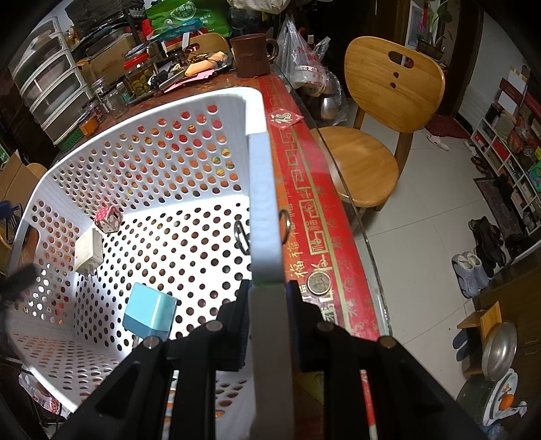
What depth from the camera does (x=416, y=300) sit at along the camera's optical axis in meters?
0.808

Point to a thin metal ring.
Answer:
(242, 237)

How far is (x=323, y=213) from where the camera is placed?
0.221m

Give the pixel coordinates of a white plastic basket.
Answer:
(101, 355)

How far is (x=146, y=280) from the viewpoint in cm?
21.0

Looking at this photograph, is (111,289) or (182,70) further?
(182,70)

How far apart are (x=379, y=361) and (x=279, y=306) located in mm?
46

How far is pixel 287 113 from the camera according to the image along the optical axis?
13.12 inches

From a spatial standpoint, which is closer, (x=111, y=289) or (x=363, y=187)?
(x=111, y=289)

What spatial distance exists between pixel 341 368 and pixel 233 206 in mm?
208

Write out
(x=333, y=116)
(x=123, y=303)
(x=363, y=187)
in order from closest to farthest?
1. (x=123, y=303)
2. (x=363, y=187)
3. (x=333, y=116)

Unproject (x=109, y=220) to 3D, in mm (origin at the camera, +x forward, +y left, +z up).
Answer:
(231, 225, 15)

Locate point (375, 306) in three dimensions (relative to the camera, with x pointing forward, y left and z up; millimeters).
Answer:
(170, -102, -71)

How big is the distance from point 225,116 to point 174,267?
16.7 centimetres

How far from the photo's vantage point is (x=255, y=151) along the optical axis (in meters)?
0.098

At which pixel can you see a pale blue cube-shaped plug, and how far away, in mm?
[150,313], 164 mm

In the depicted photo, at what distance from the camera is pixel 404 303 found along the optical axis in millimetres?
814

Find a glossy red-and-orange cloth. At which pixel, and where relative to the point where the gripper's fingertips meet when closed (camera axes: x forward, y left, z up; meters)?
[304,210], offset (0.097, -0.039, 0.060)

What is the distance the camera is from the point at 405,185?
3.641 feet

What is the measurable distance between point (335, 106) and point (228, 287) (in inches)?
40.25

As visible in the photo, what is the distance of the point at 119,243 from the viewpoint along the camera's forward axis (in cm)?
23.5

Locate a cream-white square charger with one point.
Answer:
[89,252]

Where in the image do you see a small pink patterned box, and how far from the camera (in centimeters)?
(108, 219), 23.0 centimeters
